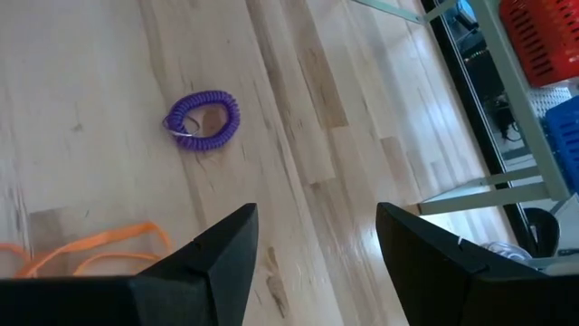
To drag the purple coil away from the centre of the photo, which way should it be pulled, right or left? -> Left
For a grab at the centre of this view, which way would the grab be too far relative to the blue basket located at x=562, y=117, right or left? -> Left
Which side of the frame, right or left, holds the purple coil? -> Left
